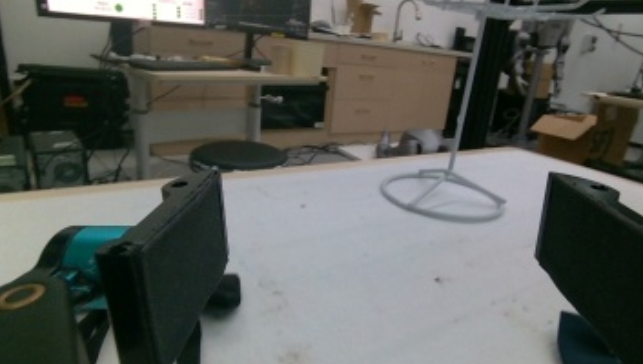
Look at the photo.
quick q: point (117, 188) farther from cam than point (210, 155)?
no
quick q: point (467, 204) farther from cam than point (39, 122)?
no
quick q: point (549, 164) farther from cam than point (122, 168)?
no
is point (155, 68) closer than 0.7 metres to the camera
no
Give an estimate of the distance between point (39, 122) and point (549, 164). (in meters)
2.55 metres
